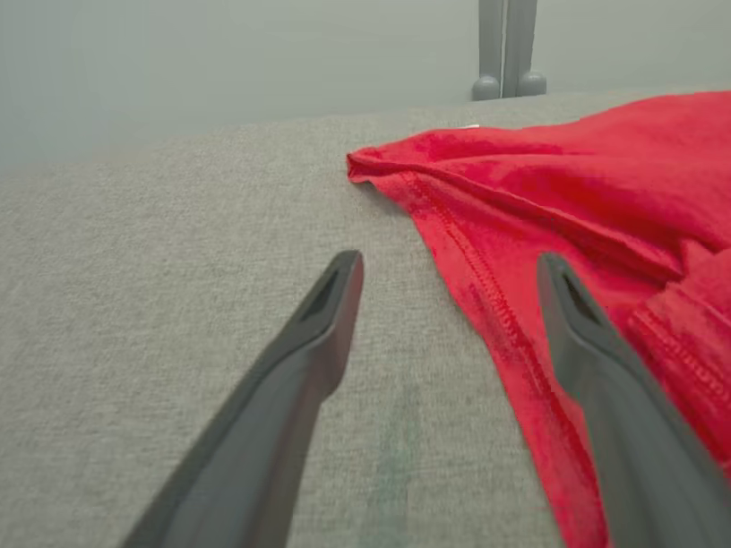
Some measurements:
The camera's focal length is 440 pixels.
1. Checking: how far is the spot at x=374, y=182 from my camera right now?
Approximately 21.2 centimeters.
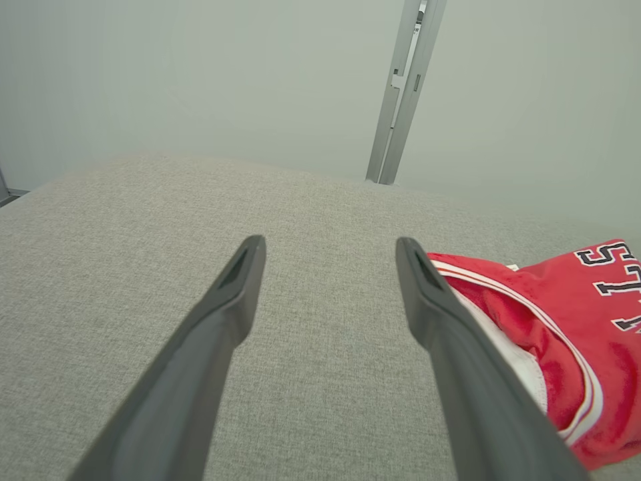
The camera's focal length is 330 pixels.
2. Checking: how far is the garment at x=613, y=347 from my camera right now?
Approximately 21.8 centimeters.
